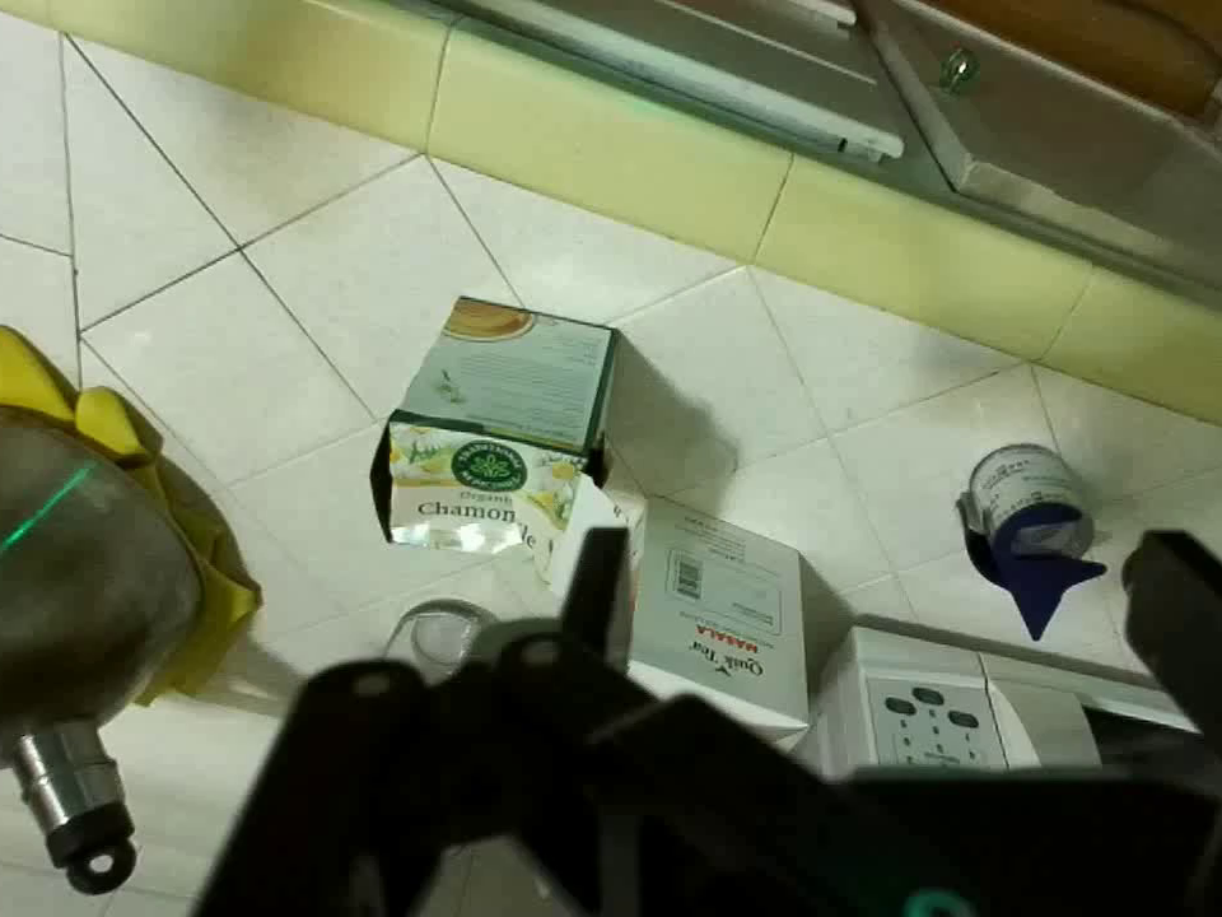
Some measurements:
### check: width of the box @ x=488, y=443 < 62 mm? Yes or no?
No.

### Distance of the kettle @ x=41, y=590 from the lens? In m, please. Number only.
0.451

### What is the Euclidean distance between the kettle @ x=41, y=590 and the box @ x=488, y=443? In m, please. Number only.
0.256

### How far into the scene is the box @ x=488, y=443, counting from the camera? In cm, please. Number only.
37.1

